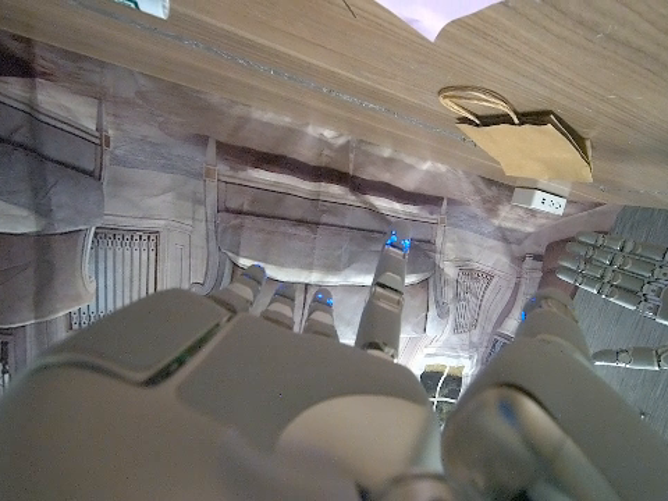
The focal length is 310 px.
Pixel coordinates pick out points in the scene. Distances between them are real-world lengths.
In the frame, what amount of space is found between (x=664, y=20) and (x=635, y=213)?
4.001 ft

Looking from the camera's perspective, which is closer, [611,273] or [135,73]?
[611,273]

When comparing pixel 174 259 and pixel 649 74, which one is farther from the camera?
pixel 174 259

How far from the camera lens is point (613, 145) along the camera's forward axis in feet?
1.14

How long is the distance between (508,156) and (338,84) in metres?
0.25

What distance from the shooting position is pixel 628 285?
371 millimetres

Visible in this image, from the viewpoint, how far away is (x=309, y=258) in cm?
66.3

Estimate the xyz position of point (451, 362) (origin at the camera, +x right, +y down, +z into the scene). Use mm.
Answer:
(384, 337, 969)

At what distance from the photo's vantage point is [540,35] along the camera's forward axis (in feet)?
0.62

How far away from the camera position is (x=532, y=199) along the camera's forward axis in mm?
869

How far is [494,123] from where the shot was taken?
0.34m

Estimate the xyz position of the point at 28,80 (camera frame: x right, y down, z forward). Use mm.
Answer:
(-477, -246, 529)

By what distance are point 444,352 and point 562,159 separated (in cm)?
69.8

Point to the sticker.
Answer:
(426, 14)

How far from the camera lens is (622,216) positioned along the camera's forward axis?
99.0 cm

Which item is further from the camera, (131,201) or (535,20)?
(131,201)

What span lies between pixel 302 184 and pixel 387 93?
0.32m

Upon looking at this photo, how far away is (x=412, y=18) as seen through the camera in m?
0.20
